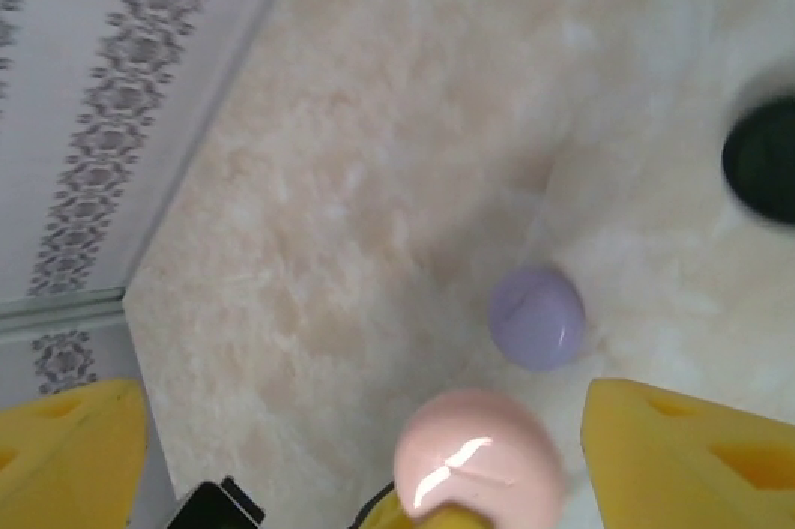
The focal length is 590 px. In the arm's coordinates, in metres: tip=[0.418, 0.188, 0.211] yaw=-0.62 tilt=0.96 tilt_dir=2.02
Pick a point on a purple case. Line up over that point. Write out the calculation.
Purple case: pixel (537, 316)
Where the gripper would land: (778, 264)
Offset right in the picture ≈ -0.090 m
Offset up in the picture ≈ -0.034 m
Picture right, in the arm's axes = (cos(yaw), sin(yaw)) = (cos(-0.62), sin(-0.62)) = (0.814, -0.581)
Picture up, in the arm's axes = (-sin(yaw), cos(yaw)) = (0.581, 0.814)
Move = offset right × picture right + offset up × picture up = -0.090 × (0.814, -0.581) + (-0.034) × (0.581, 0.814) = (-0.093, 0.025) m
Goal = tip + move = (0.418, 0.188) + (-0.093, 0.025) = (0.325, 0.213) m
Length of the move = √((-0.093)² + 0.025²) = 0.096 m
Lined up already (within 0.02 m)? 0.096 ≥ 0.02, so no
